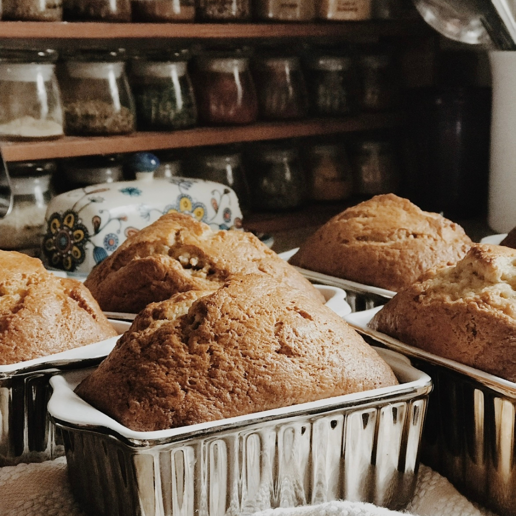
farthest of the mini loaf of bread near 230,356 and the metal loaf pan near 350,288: the metal loaf pan
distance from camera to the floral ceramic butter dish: 33.0 in
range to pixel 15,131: 34.2 in
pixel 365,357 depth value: 21.2 in
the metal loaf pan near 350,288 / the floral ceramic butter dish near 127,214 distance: 9.0 in
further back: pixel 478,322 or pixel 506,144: pixel 506,144
